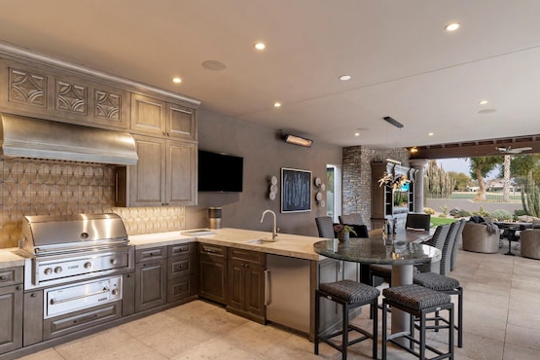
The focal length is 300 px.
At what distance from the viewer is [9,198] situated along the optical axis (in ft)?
10.3

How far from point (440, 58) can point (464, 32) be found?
533mm

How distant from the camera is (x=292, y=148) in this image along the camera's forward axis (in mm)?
6932

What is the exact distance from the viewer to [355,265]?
3.38m

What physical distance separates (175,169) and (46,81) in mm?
1674

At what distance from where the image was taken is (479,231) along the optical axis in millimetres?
7426

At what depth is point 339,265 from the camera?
314cm

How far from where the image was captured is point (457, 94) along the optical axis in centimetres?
427

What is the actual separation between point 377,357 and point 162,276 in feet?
8.33

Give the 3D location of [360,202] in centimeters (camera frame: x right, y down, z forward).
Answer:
(266, 68, 879)

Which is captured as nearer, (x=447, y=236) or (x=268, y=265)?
(x=268, y=265)

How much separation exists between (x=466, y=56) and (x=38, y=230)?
4500 millimetres

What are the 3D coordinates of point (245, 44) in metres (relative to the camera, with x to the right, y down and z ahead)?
(-0.22, -1.26, 2.87)

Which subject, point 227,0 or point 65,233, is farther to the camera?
point 65,233

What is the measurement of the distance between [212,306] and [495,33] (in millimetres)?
4112

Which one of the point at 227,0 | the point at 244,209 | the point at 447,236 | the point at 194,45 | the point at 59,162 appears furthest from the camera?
the point at 244,209

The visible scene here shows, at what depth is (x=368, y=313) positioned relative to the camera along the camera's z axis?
11.7ft

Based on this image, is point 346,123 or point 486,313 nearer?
point 486,313

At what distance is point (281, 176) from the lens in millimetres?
6580

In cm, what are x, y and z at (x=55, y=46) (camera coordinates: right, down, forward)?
(-200, -125, 292)

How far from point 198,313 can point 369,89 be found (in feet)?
11.8

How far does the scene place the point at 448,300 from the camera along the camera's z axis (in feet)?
7.83

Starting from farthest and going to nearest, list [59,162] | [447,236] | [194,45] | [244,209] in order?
[244,209] > [447,236] > [59,162] > [194,45]
